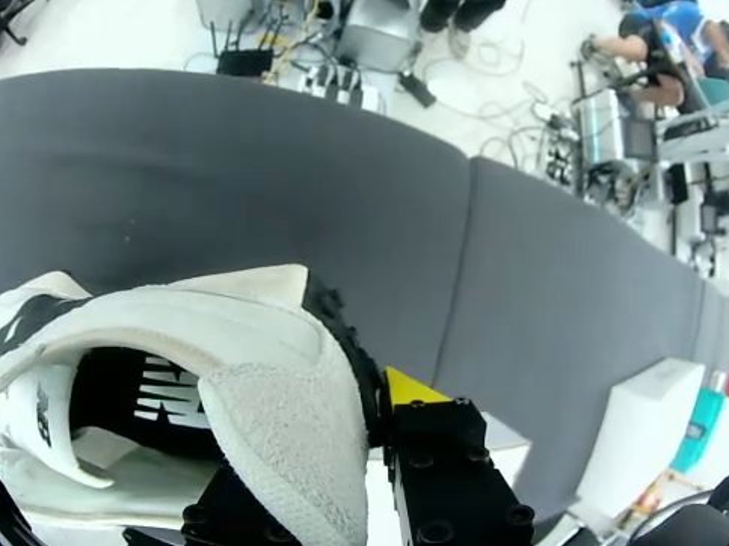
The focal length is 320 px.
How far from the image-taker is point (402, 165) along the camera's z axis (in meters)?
0.365

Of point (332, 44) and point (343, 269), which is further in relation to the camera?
point (332, 44)

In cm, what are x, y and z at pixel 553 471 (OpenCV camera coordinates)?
(38.3, 41.6, 47.6)

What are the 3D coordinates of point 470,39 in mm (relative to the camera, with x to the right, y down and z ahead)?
(525, -1132, 1191)

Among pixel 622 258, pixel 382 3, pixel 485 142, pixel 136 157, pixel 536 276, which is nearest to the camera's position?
pixel 136 157

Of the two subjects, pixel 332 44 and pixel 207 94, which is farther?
pixel 332 44

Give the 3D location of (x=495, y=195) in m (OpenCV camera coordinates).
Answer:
(0.180, -0.104, 0.400)

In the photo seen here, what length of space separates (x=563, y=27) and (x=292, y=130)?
7.759 feet

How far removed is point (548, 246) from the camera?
428 millimetres

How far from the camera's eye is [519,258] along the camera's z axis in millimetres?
414

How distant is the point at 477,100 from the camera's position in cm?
122.4

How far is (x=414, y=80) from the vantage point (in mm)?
1094

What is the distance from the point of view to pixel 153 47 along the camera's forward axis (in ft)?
2.751

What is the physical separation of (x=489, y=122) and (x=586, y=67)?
3.936ft

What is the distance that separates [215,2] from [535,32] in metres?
1.765

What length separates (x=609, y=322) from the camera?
1.584 ft

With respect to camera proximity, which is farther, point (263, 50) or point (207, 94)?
point (263, 50)

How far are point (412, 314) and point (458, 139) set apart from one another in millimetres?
1080

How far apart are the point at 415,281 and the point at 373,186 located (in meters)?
0.122

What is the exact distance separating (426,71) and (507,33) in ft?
2.292

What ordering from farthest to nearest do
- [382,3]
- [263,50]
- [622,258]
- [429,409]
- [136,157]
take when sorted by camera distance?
[263,50], [382,3], [622,258], [136,157], [429,409]

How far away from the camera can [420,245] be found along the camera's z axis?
0.375 m

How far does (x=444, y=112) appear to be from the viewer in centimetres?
118.6
